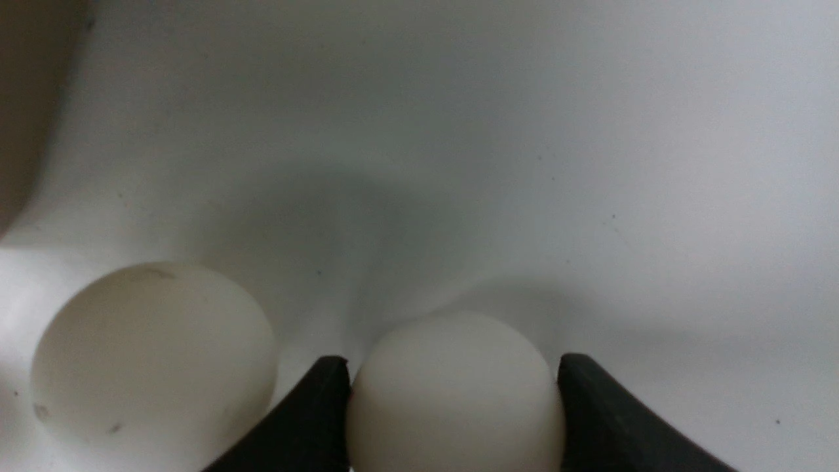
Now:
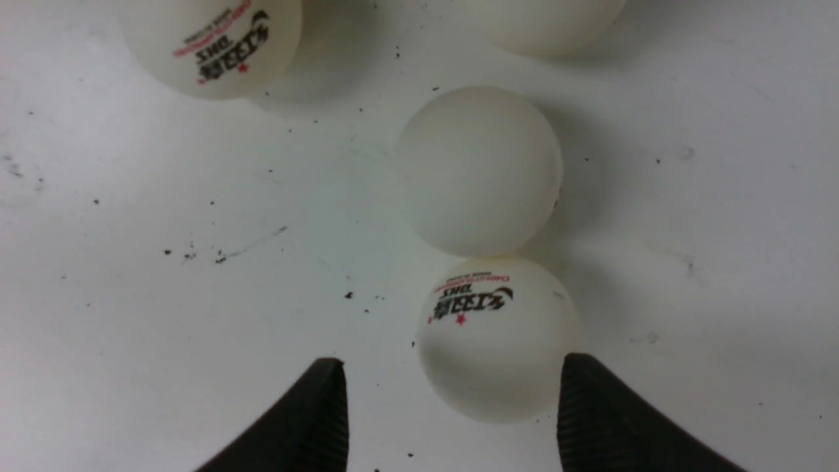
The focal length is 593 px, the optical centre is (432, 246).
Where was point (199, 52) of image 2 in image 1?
out of view
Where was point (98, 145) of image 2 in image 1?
out of view
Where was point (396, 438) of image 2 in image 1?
out of view
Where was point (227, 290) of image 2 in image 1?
out of view
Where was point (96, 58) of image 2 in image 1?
out of view
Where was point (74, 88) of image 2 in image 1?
out of view
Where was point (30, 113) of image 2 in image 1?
out of view
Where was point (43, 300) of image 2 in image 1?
out of view
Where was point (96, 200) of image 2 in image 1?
out of view
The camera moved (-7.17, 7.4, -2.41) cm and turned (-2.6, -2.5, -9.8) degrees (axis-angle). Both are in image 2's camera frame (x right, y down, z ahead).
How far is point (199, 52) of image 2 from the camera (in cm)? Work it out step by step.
Match in image 1: out of view, so can't triangulate
Estimated depth ≈ 12.4 cm
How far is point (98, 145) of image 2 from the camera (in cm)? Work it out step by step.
Match in image 1: out of view, so can't triangulate
Estimated depth ≈ 16.2 cm
